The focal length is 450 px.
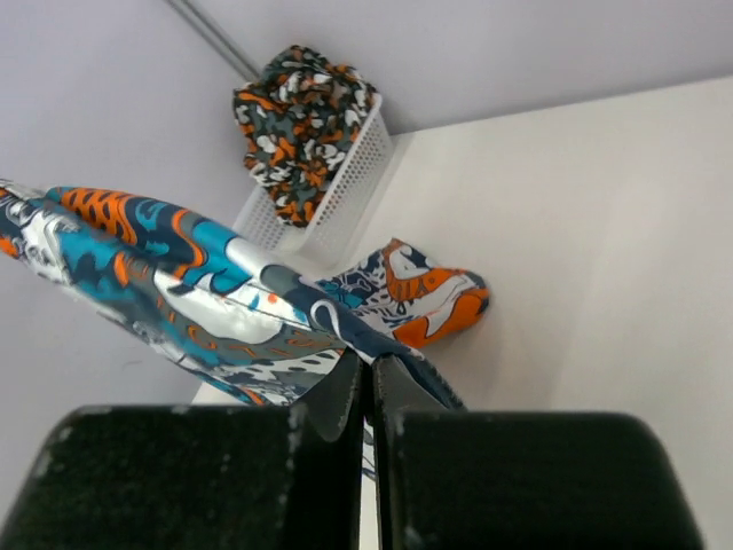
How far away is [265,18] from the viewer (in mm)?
759

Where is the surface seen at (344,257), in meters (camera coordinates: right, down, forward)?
(-0.048, -0.038, 0.780)

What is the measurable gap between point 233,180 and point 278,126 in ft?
0.588

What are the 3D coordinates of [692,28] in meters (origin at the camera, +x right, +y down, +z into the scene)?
(0.346, -0.271, 0.479)

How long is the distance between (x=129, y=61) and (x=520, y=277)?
74.8 cm

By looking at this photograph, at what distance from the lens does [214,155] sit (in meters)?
0.896

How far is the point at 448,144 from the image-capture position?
0.749 metres

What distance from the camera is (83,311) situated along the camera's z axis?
2.517 ft

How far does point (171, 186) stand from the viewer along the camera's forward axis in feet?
2.771

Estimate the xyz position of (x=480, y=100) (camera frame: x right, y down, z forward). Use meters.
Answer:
(0.174, -0.286, 0.713)

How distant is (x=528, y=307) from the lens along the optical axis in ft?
1.672

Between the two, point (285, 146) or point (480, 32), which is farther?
point (285, 146)

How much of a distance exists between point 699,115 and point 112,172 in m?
0.863

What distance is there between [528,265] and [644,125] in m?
0.215

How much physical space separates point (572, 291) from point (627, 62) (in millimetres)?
302

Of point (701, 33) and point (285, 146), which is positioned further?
point (285, 146)

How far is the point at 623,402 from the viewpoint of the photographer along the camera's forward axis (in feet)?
1.321

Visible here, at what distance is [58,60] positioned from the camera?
0.706 meters

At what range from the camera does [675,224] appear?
450 millimetres

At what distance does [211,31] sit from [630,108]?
0.736 meters

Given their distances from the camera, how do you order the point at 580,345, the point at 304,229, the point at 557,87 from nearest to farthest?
1. the point at 580,345
2. the point at 557,87
3. the point at 304,229

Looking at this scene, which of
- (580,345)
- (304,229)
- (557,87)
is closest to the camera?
(580,345)

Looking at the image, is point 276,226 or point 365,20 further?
point 276,226
